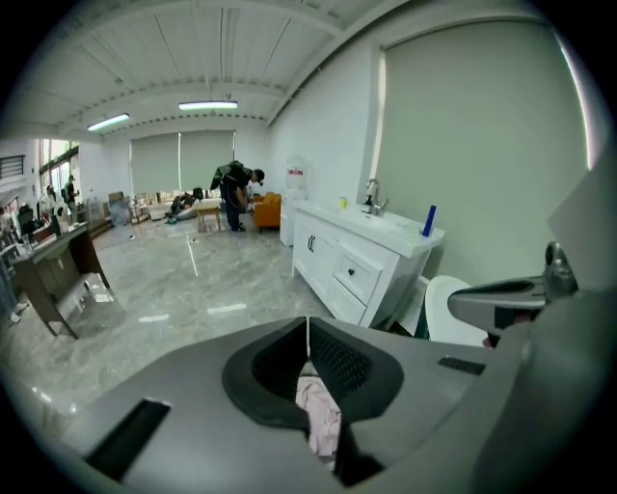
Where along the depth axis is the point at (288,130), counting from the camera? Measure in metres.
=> 2.408m.
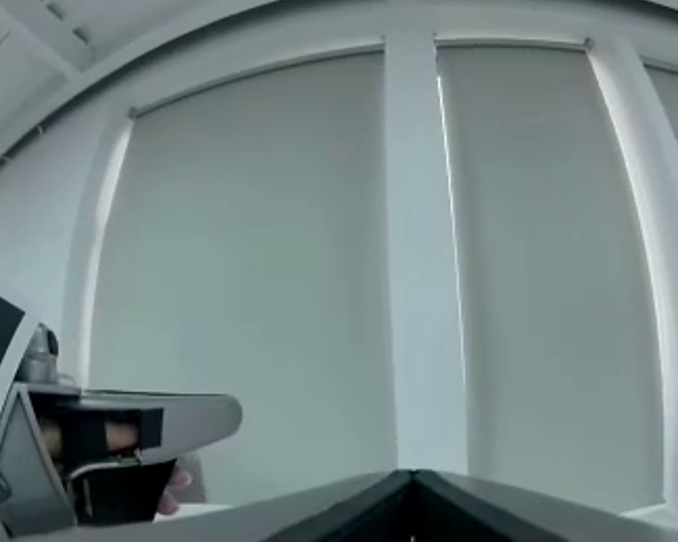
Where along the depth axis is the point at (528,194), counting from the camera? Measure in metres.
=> 1.042m.
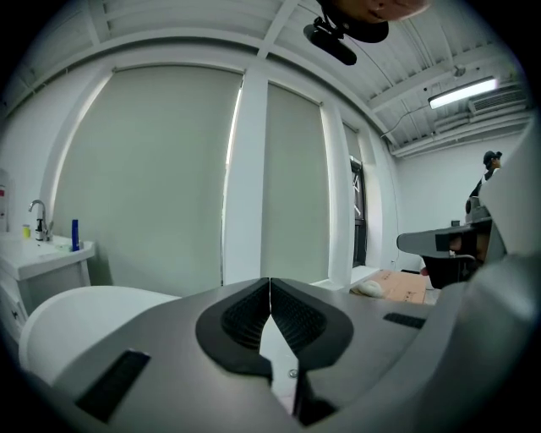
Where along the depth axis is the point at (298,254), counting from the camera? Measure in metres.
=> 1.044m.
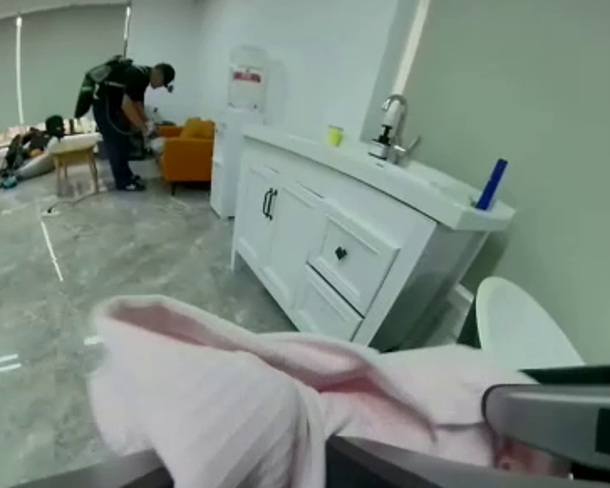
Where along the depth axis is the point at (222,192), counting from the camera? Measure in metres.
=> 2.001m.
